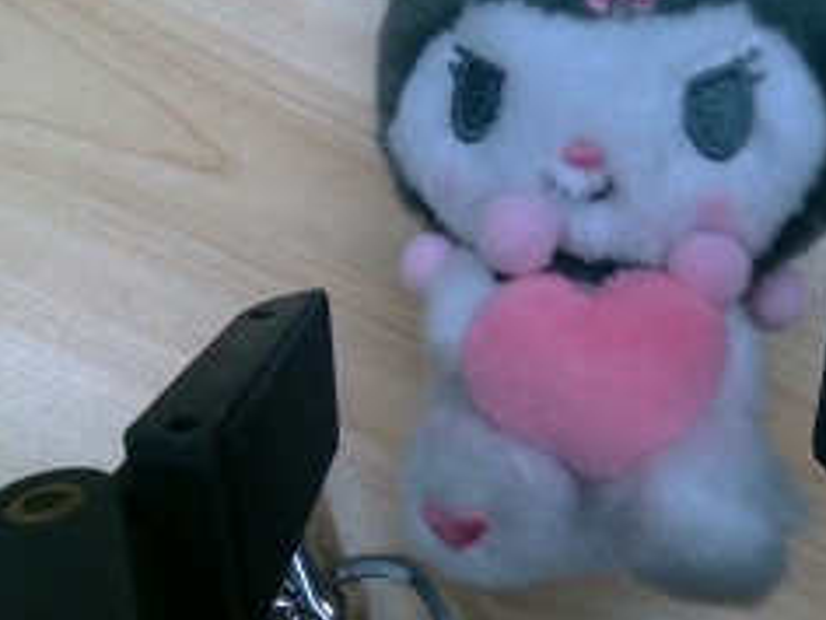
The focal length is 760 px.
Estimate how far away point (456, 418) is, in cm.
9.6
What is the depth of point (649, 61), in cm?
9.3
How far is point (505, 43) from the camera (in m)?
0.10
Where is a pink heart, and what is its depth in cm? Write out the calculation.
Pixel: (593, 366)
Edges: (494, 297), (696, 417)
Span in the image = sqrt((696 - 494)^2 + (417 - 297)^2) = 235 px
True span ≈ 2.8 cm
Distance = focal length * true span / span in the image = 760 * 2.8 / 235 = 9.1 cm
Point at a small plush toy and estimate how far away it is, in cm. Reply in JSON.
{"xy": [642, 68], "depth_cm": 9.3}
